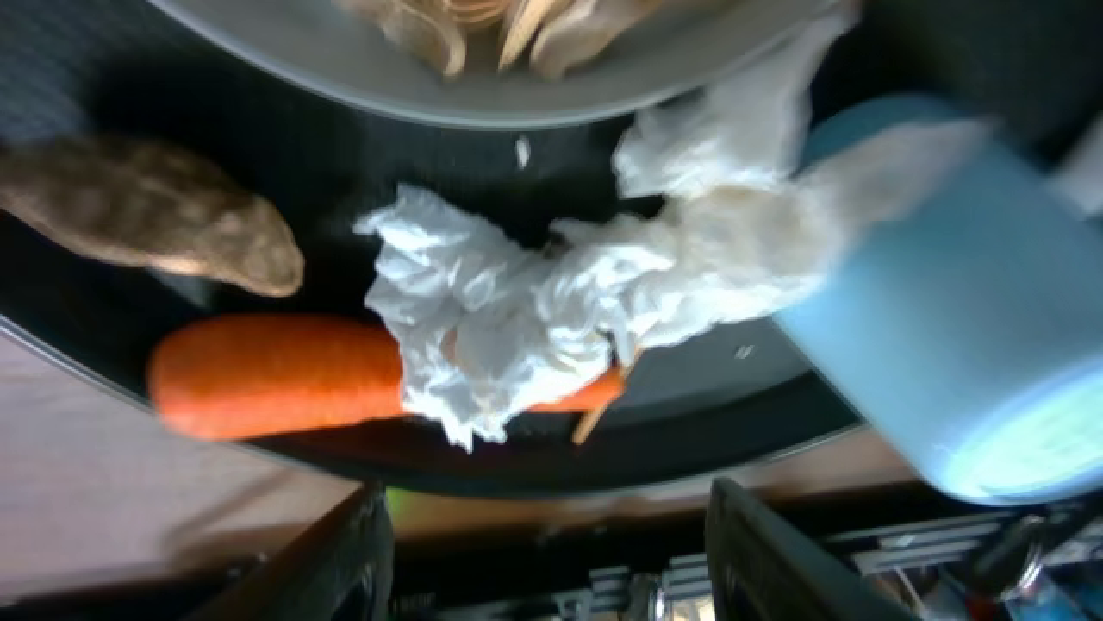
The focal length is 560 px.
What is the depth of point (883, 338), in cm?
13.5
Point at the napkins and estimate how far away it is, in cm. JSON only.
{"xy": [517, 294], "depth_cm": 15.5}
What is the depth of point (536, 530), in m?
0.28
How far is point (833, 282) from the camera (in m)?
0.14
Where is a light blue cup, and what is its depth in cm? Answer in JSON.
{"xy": [947, 328], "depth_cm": 12.4}
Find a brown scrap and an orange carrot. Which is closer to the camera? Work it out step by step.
Brown scrap: at (155, 207), depth ~ 11.7 cm
Orange carrot: at (259, 376), depth ~ 14.1 cm
Compare the depths: 11.7 < 14.1
Answer: brown scrap
